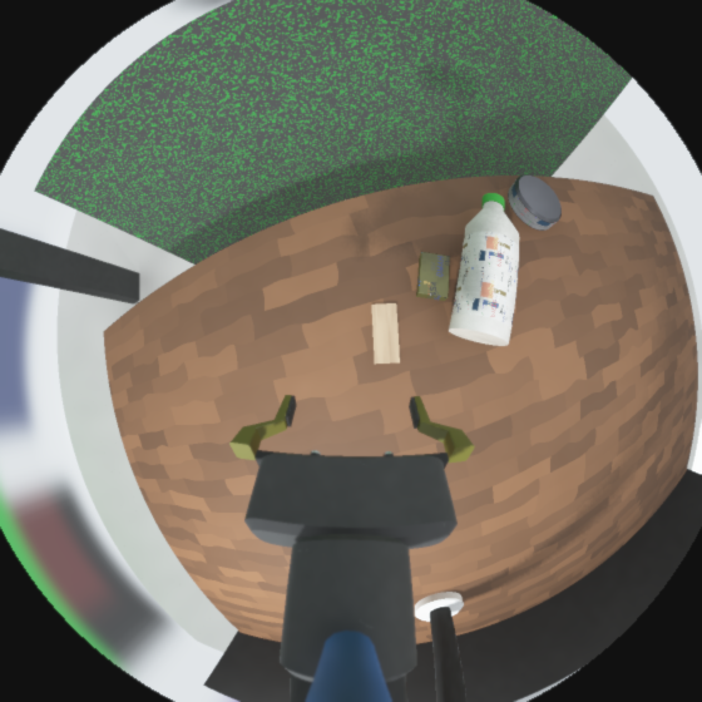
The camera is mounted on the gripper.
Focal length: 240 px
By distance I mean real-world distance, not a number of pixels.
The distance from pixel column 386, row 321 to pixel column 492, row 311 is 118 millimeters.
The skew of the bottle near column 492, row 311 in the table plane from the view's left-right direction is 75°.
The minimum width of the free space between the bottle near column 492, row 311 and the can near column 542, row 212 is 38 millimeters.
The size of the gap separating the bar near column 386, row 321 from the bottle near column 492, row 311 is 57 millimeters.
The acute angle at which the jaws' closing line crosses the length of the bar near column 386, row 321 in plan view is 87°.
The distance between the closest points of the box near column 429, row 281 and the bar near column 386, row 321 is 25 millimeters.
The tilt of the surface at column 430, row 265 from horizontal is 0°.
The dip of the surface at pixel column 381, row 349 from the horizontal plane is 0°.
